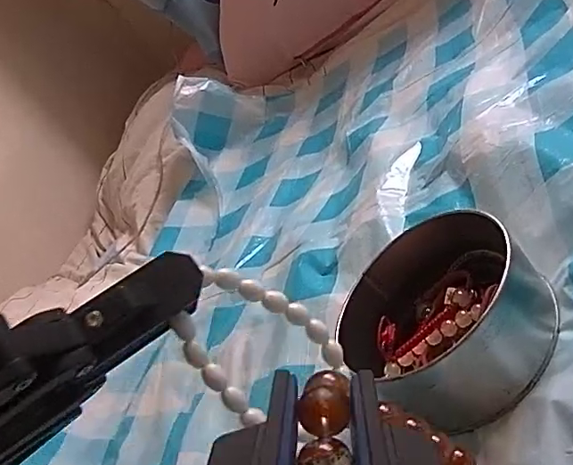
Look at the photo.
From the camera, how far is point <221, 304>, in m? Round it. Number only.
0.50

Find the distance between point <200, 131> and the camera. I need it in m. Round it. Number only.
0.83

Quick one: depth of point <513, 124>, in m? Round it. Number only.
0.33

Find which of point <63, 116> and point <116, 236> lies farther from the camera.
point <63, 116>

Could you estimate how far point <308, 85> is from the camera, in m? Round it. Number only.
0.89

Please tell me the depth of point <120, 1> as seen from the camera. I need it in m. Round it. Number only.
1.33

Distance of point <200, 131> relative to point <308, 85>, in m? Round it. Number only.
0.20

